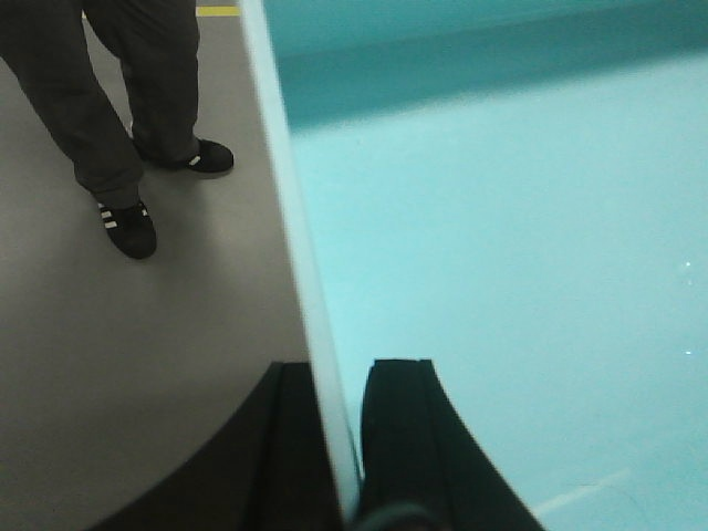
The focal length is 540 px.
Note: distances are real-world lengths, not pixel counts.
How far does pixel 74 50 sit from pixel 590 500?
985 mm

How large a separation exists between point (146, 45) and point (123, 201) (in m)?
0.390

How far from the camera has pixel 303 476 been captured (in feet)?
0.265

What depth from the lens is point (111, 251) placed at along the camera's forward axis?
1.335 m

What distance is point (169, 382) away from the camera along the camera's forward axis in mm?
1219

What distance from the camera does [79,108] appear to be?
3.351 ft

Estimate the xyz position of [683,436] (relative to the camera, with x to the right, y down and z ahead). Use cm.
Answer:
(13.2, 7.6, 21.2)

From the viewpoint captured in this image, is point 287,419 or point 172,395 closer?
point 287,419

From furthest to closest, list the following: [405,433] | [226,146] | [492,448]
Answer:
1. [226,146]
2. [492,448]
3. [405,433]

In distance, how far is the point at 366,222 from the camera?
0.718 ft

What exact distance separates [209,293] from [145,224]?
0.229 metres

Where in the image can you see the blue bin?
[498,245]

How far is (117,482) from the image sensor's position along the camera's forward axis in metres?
1.126

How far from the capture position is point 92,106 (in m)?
1.045

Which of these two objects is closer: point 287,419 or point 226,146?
point 287,419

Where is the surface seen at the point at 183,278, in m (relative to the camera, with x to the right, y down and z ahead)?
(-0.387, 0.091, 1.339)

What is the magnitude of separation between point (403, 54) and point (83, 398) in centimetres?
119.5

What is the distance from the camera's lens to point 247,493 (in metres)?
0.071
